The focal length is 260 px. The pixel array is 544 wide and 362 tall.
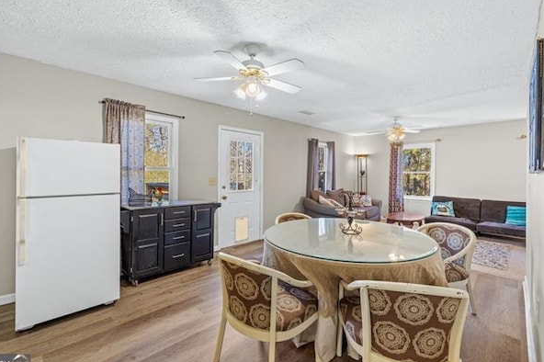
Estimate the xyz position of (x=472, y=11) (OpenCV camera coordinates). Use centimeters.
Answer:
(146, -123, 191)

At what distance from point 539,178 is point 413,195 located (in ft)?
19.2

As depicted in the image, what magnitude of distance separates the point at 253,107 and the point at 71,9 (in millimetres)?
3104

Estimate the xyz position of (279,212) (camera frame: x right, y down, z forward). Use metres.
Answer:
(0.17, 0.69, 5.76)

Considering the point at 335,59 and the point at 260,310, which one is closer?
the point at 260,310

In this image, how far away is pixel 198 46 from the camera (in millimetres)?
2436

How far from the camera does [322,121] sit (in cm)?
597

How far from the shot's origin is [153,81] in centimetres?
338

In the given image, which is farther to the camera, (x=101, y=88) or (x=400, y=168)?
(x=400, y=168)

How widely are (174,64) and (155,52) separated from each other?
0.29m

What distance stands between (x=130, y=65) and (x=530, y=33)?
12.5 feet

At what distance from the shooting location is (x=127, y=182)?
11.1 ft

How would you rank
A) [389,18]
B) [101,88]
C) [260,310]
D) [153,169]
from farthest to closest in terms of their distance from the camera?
[153,169], [101,88], [389,18], [260,310]

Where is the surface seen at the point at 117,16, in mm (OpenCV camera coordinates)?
(-1199, -1269, 1983)

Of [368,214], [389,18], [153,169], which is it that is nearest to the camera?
[389,18]

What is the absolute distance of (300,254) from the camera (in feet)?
6.00

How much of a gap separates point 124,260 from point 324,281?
103 inches

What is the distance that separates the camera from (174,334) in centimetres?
221

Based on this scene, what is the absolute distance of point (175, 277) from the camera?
337 centimetres

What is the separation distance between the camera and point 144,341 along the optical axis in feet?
6.93

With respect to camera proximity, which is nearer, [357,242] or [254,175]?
[357,242]

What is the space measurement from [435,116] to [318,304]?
5.06m

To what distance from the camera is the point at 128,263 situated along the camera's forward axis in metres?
3.12
